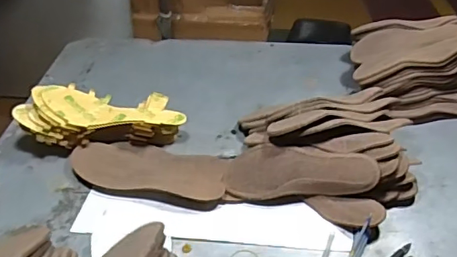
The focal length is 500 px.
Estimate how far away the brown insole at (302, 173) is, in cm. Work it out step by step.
Opposite edges: (224, 177), (379, 165)
Physical size ≈ 23.4 cm
Size in the image = √((379 - 224)² + (177 - 165)²) = 155 px
Depth = focal length · physical size / size in the image = 500 · 23.4 / 155 = 75.5 cm
